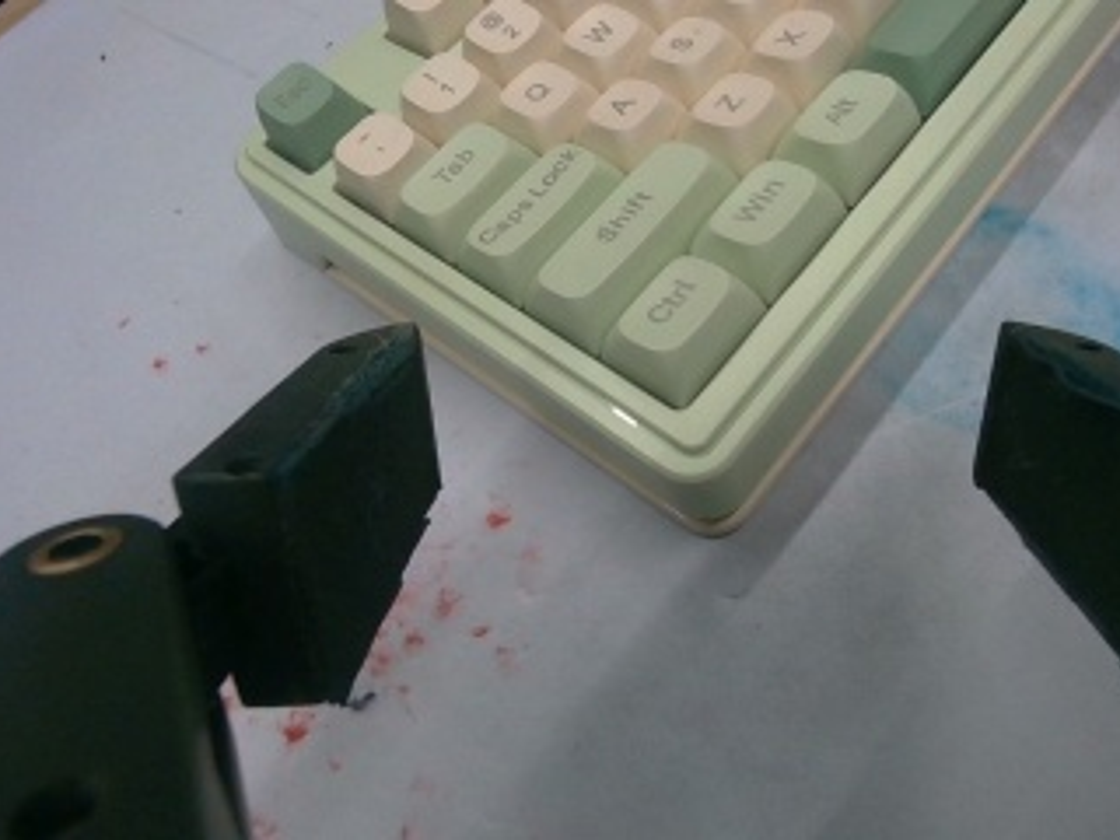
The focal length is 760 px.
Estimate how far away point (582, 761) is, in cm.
11.9
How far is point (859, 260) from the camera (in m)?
0.12
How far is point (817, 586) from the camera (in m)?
0.12
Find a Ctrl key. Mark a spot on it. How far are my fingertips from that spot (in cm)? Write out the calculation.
Where the fingertips would meet: at (703, 388), depth ~ 10.8 cm
Ctrl key: at (698, 309), depth ~ 11.8 cm
Forward = object depth - fingertip depth = 11.8 - 10.8 = 1.0 cm
Right of the fingertips ~ 0.0 cm
Down from the fingertips ~ -1.3 cm
Distance = sqrt(forward**2 + right**2 + down**2) = sqrt(1.0**2 + 0.0**2 + (-1.3)**2) = 1.6 cm
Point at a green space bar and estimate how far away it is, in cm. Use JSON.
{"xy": [932, 33], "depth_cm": 13.5}
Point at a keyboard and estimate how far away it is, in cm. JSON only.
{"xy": [656, 190], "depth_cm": 13.1}
